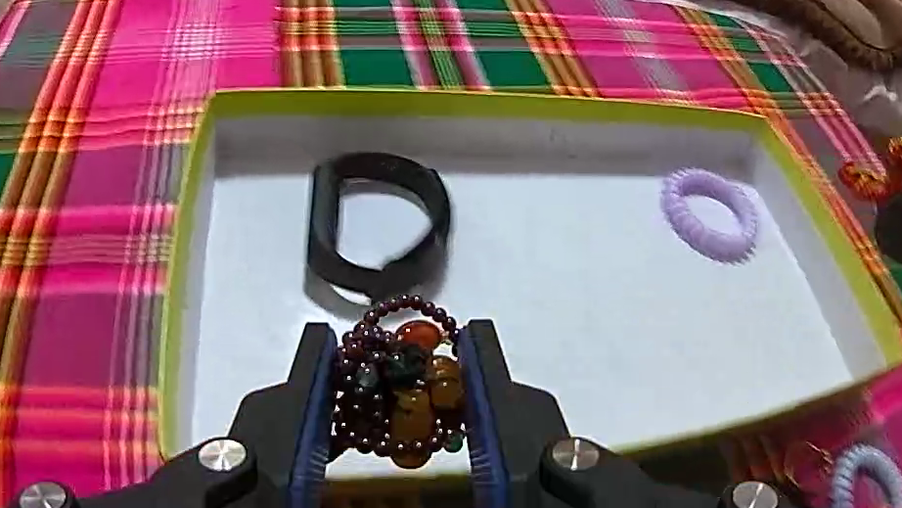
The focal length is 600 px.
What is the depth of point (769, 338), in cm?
21.8
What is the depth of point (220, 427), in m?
0.169
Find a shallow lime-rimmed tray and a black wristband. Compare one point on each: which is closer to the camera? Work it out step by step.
Shallow lime-rimmed tray: at (656, 343), depth ≈ 21.2 cm
Black wristband: at (368, 166), depth ≈ 24.3 cm
Depths: 21.2 < 24.3
Closer: shallow lime-rimmed tray
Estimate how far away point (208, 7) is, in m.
0.326
